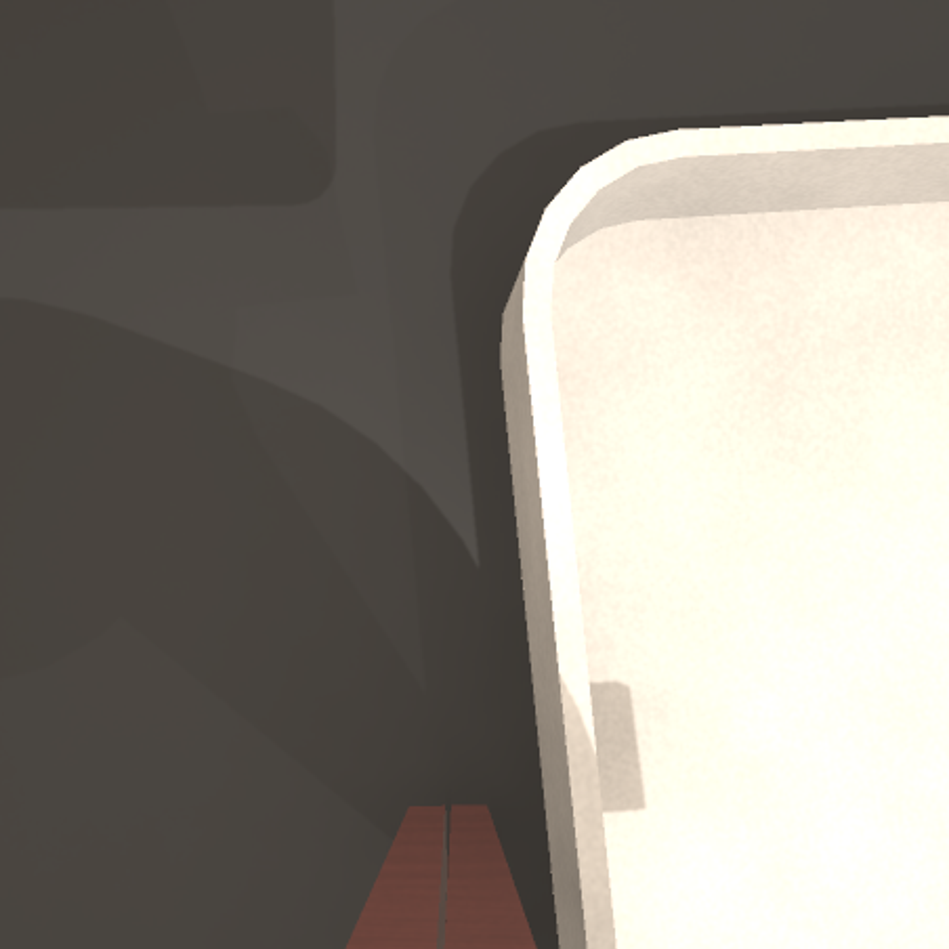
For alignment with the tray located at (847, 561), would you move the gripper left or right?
Right
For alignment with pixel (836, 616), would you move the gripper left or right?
Right
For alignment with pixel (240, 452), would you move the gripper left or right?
Left
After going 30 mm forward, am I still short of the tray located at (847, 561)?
Nope
